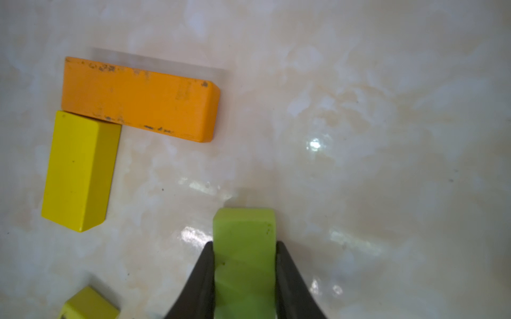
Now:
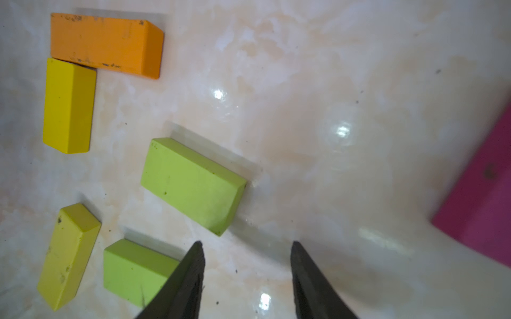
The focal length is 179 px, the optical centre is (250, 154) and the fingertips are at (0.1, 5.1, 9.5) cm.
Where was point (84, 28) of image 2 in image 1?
[118, 80]
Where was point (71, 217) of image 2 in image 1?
[78, 311]
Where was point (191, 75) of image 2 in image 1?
[254, 140]
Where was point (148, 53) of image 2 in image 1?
[209, 117]
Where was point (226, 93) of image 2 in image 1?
[300, 162]
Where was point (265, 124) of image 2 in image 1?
[348, 197]
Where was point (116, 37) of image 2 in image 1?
[166, 96]
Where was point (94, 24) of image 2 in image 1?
[134, 78]
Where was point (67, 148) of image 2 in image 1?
[82, 225]
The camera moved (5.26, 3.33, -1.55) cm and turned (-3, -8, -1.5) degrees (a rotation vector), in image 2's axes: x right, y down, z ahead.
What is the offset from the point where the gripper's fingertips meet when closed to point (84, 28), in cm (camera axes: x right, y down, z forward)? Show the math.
Match in image 1: (118, 80)
Lens distortion: small
Corrected for the turn = (118, 80) rotated by (3, 8, 1.5) degrees = (153, 73)
Parallax in x = 153 - 84 = 69 px
Pixels from centre = 153 - 250 = -97 px
Depth = (focal length × move right - pixels from centre × move ahead) / parallax = (179 × 5.26 - (-97) × (-1.55)) / 69 = (941.54 - 150.35) / 69 = 791.19 / 69 = 11.5 cm
Right of the camera ≈ -10.7 cm
Down from the camera ≈ -7.6 cm
From the fingertips = (right, down, depth) - fingertips = (-10.7, -7.6, 11.5) - (0.1, 5.1, 9.5) = (-10.8, -12.7, 2.0) cm
Between the fingers? no
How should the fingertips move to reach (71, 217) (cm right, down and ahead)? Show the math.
Match in image 1: (78, 311)
Lens distortion: small
Corrected for the turn = (78, 311) rotated by (3, 8, 1.5) degrees = (123, 276)
Parallax in y = 276 - 217 = 59 px
Pixels from centre = 276 - 154 = 122 px
Depth = (focal length × move down - pixels from centre × move ahead) / parallax = (179 × 3.33 - 122 × (-1.55)) / 59 = (596.07 - (-189.1)) / 59 = 785.17 / 59 = 13.3 cm
Right of the camera ≈ -13.4 cm
Down from the camera ≈ 4.4 cm
From the fingertips = (right, down, depth) - fingertips = (-13.4, 4.4, 13.3) - (0.1, 5.1, 9.5) = (-13.5, -0.7, 3.8) cm
Between the fingers? no
